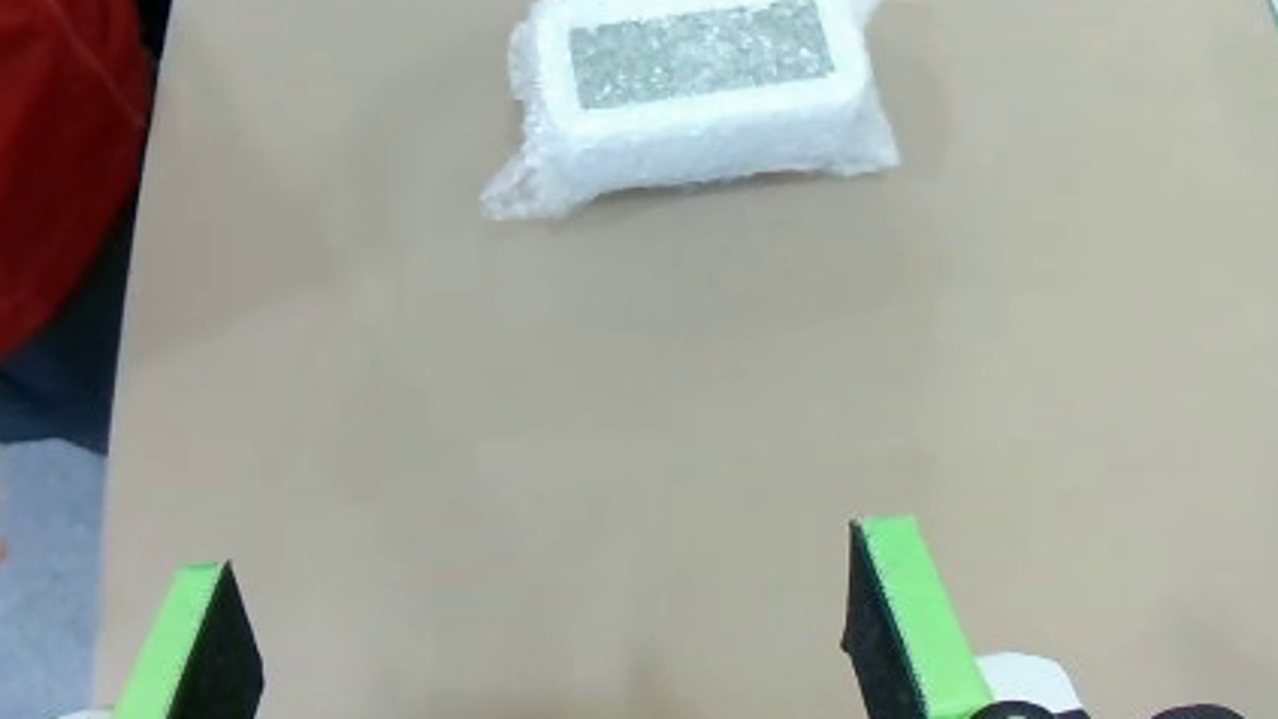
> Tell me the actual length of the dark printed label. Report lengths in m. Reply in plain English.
Somewhere around 0.108 m.
